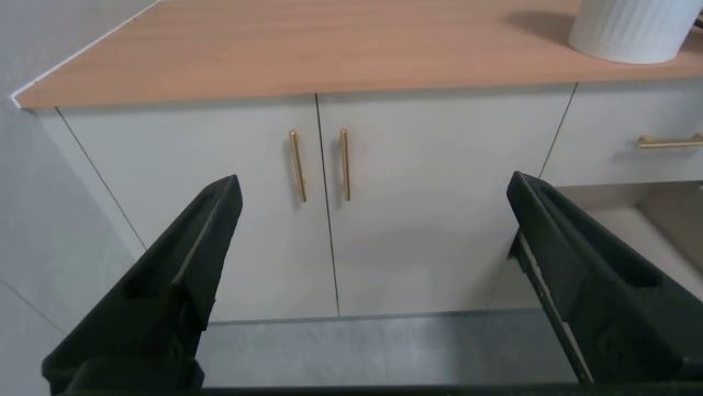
Prompt: Give me the depth of pixel [528, 316]. Answer in a sentence.
Response: The depth is 107.2 cm.

Prompt: Compare pixel [346, 317] with pixel [336, 230]: which one is closer to the camera? Answer in a sentence.
Response: I'd say pixel [336, 230].

Prompt: From this vantage point, how far off is pixel [625, 112]? Tell me briefly.
Response: 59.3 cm from the camera.

Prompt: pixel [491, 15] further from lens than pixel [38, 350]
Response: Yes.

Prompt: Measure how far pixel [38, 350] and pixel [528, 316] are from each other. Answer in a sentence.
Response: It comes to 114.9 cm.

